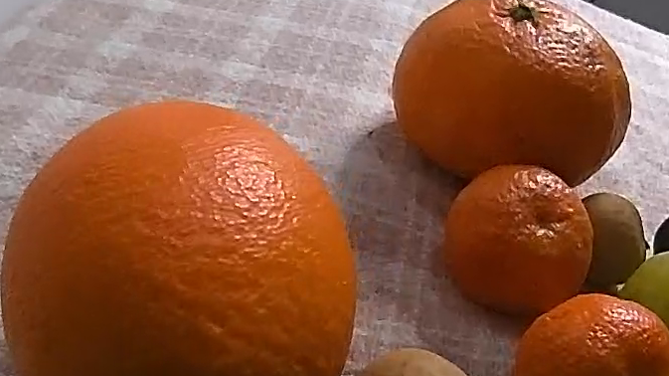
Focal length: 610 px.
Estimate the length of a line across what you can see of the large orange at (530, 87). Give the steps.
Actual size ≈ 6.9 cm
Edges: (394, 79), (629, 94)
Size in pixels = √((629 - 394)² + (94 - 79)²) = 235 px
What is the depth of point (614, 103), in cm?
16.6
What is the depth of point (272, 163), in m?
0.090
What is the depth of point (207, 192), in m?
0.080
